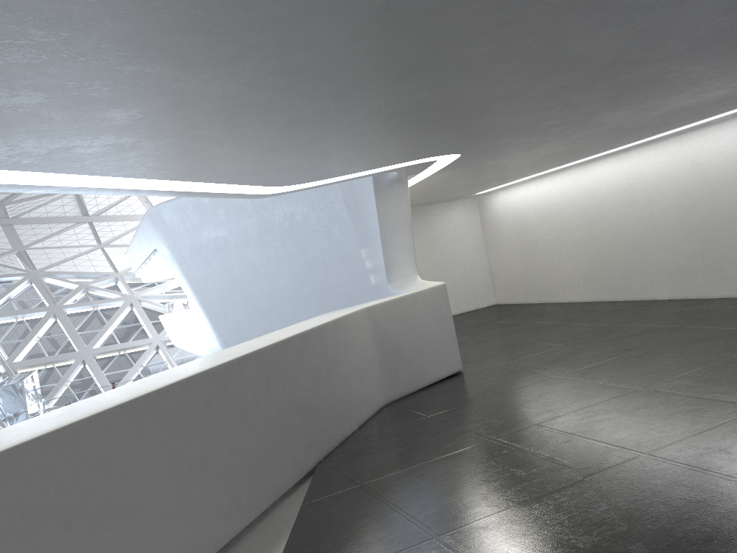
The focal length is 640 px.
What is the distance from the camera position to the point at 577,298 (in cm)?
1862

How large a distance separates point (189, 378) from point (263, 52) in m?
3.36

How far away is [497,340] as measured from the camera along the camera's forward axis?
14722 millimetres

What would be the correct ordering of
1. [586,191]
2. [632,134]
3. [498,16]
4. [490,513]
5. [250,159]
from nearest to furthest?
[498,16] < [490,513] < [250,159] < [632,134] < [586,191]

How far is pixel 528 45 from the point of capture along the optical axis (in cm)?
537

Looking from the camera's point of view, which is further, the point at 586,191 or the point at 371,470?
the point at 586,191

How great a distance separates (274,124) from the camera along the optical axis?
5.86m

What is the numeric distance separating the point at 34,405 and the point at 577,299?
32.0 meters

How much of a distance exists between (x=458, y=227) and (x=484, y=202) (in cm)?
121

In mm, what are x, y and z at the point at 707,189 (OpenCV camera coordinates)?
(7523, -1923, 14150)

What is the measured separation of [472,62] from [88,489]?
4616 mm

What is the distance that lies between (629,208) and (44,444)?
1501cm

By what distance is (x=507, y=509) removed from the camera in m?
5.69

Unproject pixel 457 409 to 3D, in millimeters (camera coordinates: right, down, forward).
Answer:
(1313, 1961, 9428)

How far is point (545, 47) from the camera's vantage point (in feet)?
18.2

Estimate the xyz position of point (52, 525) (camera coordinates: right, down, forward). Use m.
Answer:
(-2.23, 1.76, 4.50)

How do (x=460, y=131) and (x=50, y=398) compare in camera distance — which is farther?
(x=50, y=398)

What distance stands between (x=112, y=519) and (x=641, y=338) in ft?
32.3

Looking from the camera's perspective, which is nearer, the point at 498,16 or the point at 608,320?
the point at 498,16

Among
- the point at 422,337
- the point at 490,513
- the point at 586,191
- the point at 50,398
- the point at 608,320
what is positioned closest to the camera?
the point at 490,513

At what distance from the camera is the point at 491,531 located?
209 inches

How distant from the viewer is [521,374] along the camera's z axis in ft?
35.5

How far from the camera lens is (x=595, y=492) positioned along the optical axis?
567 cm
